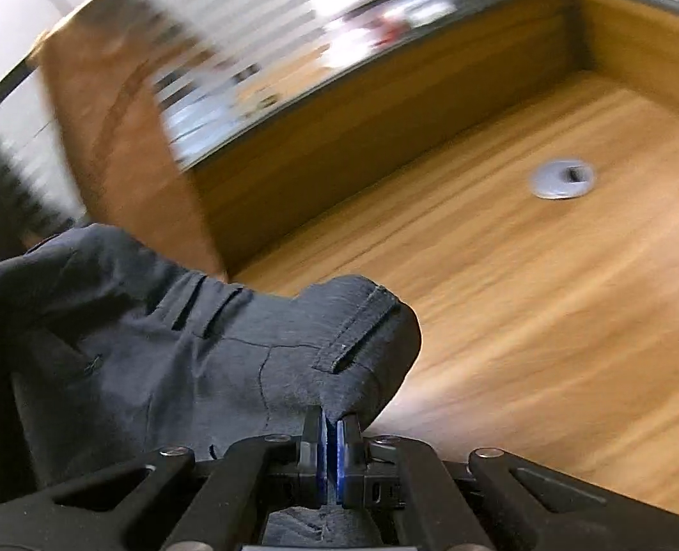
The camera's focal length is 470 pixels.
From the lens, point (367,229) is about 509 mm away.
From the lens, point (674,408) is about 243 mm away.
From the lens, point (550,322) is about 328 mm away.
From the lens, point (29,208) is about 489 mm away.
From the lens, point (433,371) is about 359 mm away.
From the lens, point (362,250) is about 491 mm away.
Taking depth into account, point (367,229) and point (362,250) are 30 mm apart.
